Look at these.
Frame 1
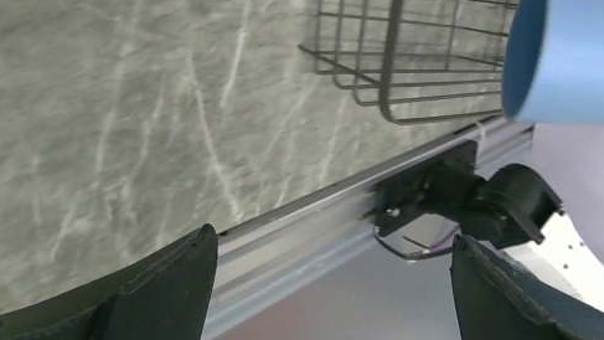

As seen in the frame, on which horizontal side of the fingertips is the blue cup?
right
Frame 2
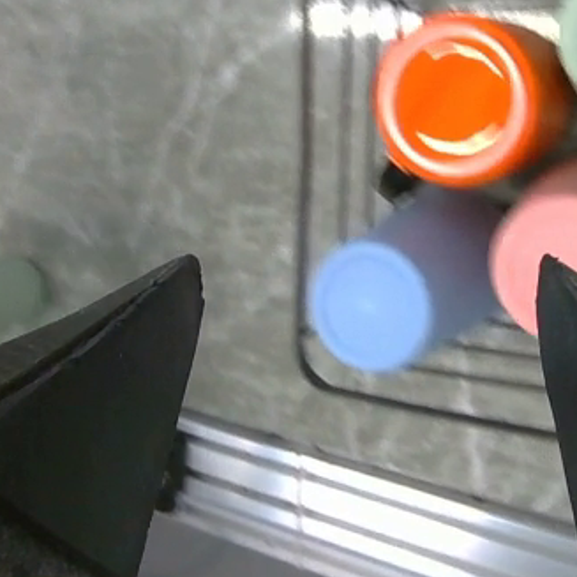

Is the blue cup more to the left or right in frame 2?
right
